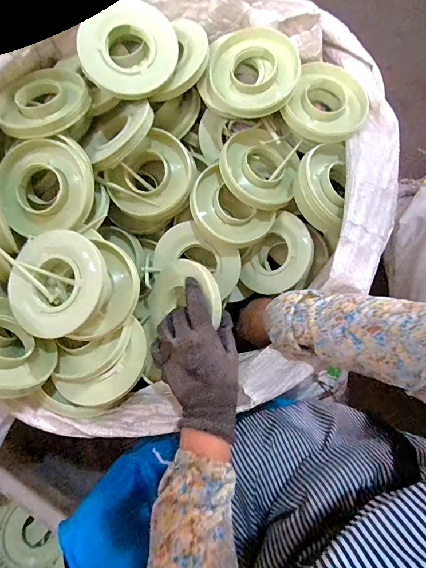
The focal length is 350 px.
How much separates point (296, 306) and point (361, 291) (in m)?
0.09

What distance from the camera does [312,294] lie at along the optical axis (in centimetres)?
45.8

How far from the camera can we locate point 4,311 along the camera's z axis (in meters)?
0.45

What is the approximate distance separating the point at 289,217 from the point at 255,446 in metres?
0.34

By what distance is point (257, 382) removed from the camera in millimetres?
441

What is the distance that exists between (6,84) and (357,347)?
0.56 m

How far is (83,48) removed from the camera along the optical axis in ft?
1.53

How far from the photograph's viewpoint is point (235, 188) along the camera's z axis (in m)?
0.50

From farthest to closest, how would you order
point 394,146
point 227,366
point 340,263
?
point 394,146 > point 340,263 > point 227,366

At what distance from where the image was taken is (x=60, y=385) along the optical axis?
1.487 feet

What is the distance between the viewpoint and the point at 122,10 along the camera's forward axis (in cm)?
47.0

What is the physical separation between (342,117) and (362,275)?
249 mm

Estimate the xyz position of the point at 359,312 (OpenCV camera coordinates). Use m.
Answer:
(0.158, 0.031, 0.376)

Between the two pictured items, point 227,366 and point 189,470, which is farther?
point 227,366

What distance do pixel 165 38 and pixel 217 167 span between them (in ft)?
0.60

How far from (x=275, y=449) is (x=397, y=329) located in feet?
0.80

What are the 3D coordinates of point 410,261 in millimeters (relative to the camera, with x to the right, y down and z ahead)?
(421, -48, 740)

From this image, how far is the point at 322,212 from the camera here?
0.48m

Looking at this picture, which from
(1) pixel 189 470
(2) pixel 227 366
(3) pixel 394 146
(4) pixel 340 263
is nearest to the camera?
(1) pixel 189 470

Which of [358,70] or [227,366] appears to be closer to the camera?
[227,366]

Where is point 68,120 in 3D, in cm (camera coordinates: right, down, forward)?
(-20.2, -22.9, 48.7)

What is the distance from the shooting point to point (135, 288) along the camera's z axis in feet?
1.46
